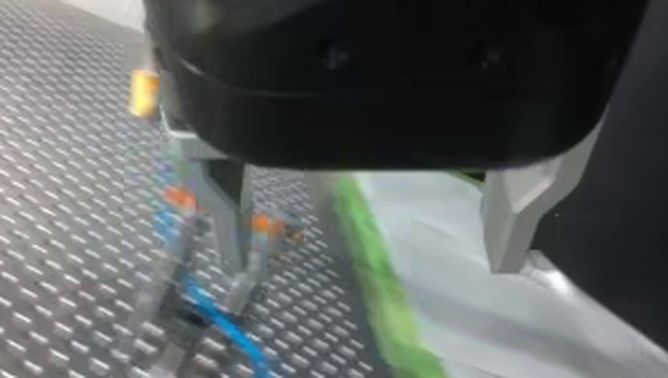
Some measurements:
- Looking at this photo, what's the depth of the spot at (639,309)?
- 77.8 cm
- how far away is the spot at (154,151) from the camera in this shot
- 55.8 cm
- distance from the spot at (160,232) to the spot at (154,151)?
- 11.8 cm
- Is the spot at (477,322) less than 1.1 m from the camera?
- yes
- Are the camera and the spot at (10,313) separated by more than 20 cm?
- yes
